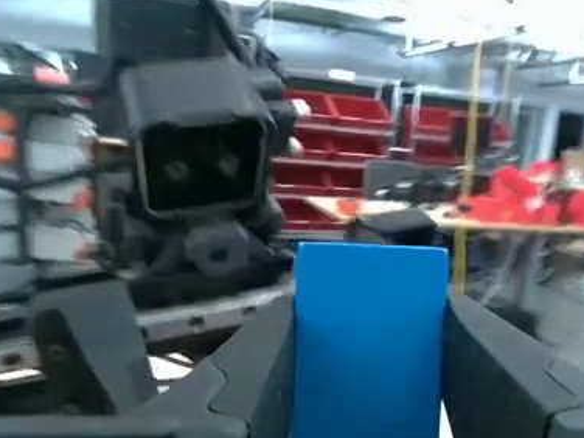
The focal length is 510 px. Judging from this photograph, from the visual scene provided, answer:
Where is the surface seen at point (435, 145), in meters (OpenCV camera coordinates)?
(1.242, -0.636, 4.323)

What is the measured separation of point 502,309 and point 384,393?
3.132m

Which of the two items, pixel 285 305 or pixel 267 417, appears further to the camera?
pixel 285 305

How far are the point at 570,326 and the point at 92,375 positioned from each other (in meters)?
3.736

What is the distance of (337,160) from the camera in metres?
4.203

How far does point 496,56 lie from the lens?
4561 millimetres

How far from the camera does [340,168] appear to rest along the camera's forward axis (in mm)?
4212

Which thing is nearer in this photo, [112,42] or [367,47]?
[112,42]

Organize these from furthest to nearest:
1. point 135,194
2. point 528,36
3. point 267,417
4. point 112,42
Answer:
point 528,36 → point 112,42 → point 135,194 → point 267,417

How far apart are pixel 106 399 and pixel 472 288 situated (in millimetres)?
3640

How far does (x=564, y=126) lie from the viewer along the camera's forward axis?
4.569m

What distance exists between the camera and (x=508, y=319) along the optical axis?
9.361 ft

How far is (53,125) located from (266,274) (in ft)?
7.836

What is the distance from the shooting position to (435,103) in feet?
14.695

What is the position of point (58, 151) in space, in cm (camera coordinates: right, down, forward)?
(-105.3, -30.4, 230.0)

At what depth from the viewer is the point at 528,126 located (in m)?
4.621

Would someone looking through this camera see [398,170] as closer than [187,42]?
No

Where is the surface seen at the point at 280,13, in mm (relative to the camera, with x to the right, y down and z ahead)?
(-101, -1829, 4511)

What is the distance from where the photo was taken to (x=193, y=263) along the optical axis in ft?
0.613

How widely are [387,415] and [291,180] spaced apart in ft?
13.433

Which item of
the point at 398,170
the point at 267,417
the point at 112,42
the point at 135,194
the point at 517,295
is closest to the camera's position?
the point at 267,417

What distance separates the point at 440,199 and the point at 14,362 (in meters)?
2.807

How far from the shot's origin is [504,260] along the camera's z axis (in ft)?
10.940
